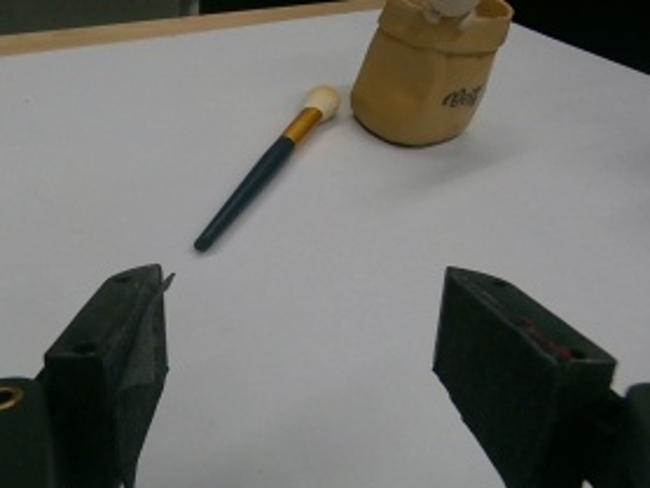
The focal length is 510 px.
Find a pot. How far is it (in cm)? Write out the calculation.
Pixel: (429, 71)
Edges: (369, 42), (485, 86)
Size in pixels = √((485 - 369)² + (86 - 42)²) = 124 px
Actual size ≈ 7.6 cm
Distance = focal length × actual size / size in pixels = 510 × 7.6 / 124 = 31.3 cm
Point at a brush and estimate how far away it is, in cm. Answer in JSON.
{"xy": [265, 171], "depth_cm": 27.1}
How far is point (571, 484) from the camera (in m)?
0.07
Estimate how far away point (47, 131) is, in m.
0.30
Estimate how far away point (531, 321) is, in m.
0.08
